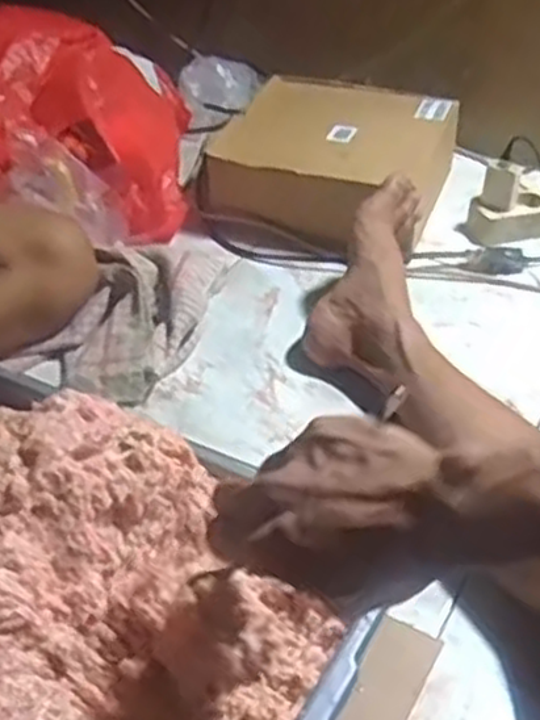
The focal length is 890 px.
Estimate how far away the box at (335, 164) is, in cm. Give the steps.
Endpoints: (202, 159), (453, 159)
True span ~ 32.7 cm
Apparent span = 453 - 202 = 251 px
Depth = focal length * true span / apparent span = 890 * 32.7 / 251 = 115.9 cm
